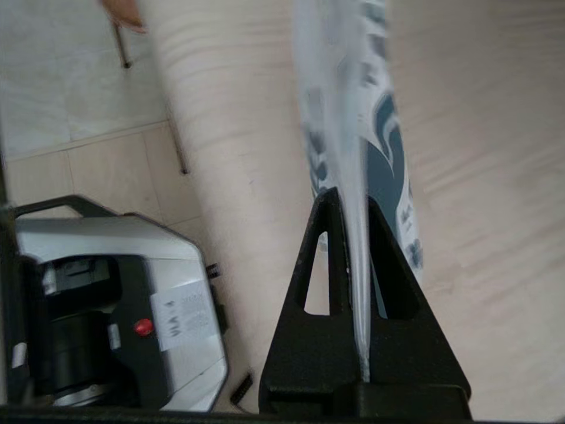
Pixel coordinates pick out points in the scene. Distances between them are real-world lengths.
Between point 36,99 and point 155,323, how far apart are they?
861 mm

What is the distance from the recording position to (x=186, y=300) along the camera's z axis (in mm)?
714

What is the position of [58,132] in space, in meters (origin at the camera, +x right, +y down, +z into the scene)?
(-0.631, -0.224, 1.125)

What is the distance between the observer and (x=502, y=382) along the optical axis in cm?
17.4

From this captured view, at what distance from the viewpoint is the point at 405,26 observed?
28.0cm

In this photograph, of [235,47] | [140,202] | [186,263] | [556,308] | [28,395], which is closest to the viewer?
[556,308]

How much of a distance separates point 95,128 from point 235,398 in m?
0.83

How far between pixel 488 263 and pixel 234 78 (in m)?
0.19

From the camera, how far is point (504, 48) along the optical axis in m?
0.28

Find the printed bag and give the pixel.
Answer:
(357, 147)

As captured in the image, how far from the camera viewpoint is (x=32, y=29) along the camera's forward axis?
1.26 meters

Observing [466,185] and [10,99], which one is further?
[10,99]

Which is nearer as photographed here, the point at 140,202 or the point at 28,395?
the point at 28,395

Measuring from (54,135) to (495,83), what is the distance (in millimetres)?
1178

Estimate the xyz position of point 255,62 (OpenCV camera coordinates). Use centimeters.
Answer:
(-1.7, -9.9, 25.5)

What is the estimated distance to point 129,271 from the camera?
738 millimetres

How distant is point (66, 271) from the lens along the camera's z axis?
2.465ft

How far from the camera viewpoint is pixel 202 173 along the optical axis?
218 millimetres
